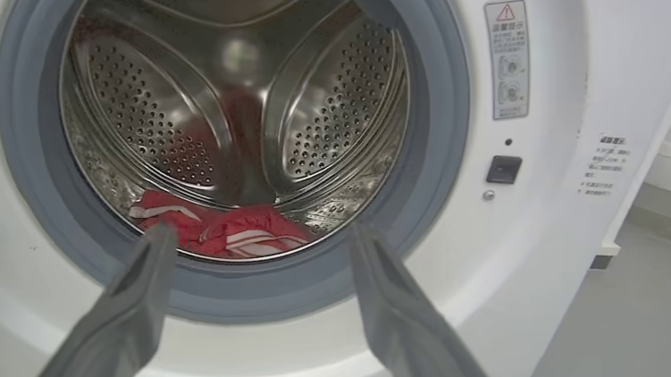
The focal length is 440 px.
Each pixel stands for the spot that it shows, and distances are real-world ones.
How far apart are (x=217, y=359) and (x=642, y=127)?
0.395 metres

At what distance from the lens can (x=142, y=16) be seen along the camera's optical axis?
647 mm

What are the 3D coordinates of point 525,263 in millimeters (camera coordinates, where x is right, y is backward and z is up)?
(154, -380, -61)

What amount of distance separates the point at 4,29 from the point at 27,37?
0.61 inches

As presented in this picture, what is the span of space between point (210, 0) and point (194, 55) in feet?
0.289

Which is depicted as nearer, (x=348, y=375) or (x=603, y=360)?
(x=348, y=375)

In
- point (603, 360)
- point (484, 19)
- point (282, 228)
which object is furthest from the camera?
point (603, 360)

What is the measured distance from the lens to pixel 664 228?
1.485m

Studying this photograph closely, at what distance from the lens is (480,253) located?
39.1 cm

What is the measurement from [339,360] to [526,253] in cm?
19.4

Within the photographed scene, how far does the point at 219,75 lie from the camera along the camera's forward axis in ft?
2.381

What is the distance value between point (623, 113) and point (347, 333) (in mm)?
278

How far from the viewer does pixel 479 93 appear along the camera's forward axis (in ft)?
1.087

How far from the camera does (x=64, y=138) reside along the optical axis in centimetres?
35.2

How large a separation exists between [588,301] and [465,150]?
36.00 inches

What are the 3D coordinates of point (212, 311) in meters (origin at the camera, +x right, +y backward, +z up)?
(-0.110, -0.380, -0.110)

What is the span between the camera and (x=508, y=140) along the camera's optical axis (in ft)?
1.152

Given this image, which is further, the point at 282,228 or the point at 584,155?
the point at 282,228

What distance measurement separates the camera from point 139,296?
0.082m

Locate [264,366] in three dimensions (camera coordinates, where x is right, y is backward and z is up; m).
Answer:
(-0.069, -0.416, -0.174)

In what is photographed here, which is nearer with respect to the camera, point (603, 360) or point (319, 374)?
point (319, 374)

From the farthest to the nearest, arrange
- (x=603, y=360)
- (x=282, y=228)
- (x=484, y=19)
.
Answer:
(x=603, y=360)
(x=282, y=228)
(x=484, y=19)

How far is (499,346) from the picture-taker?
1.379ft
